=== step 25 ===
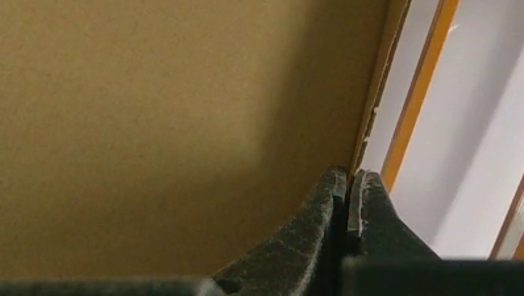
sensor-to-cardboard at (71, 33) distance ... 7.2 inches
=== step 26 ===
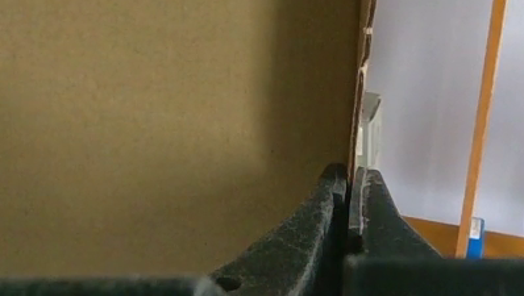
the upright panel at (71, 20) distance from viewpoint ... 7.7 inches
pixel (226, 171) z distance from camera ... 8.0 inches
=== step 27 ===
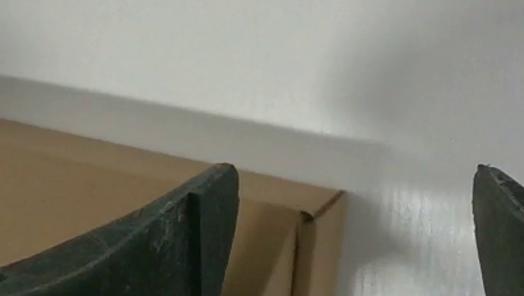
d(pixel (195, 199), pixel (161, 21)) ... 3.9 inches
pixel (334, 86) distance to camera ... 7.3 inches
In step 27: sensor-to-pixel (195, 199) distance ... 5.0 inches
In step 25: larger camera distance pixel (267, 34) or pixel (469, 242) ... pixel (469, 242)
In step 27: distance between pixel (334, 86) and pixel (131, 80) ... 3.0 inches
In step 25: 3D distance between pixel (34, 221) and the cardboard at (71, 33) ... 2.4 inches
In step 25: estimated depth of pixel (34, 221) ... 7.8 inches
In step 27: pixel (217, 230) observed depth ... 5.6 inches
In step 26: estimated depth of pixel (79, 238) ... 8.9 inches
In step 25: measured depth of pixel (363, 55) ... 7.4 inches
